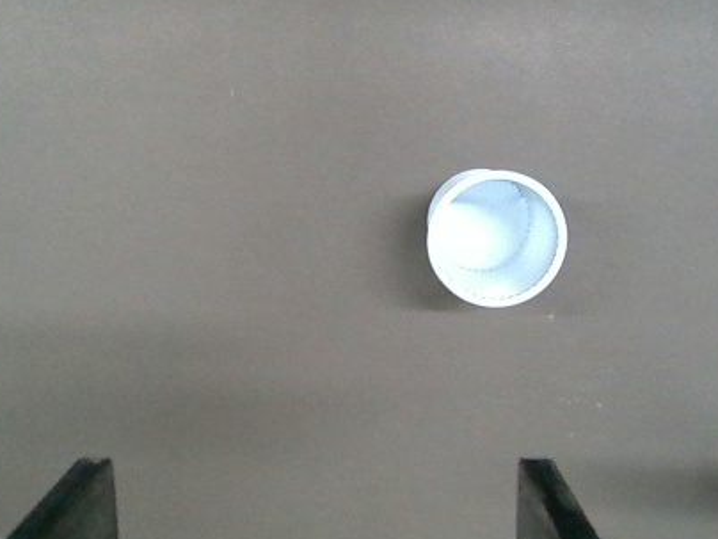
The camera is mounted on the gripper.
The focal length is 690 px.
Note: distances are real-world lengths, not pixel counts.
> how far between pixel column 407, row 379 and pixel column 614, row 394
168mm
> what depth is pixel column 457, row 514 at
590mm
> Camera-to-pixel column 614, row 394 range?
565mm
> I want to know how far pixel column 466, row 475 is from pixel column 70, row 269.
370mm
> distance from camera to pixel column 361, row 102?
526mm
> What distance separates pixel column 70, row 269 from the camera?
558mm
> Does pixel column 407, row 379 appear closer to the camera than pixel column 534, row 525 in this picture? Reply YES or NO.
NO
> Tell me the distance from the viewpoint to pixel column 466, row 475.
583mm
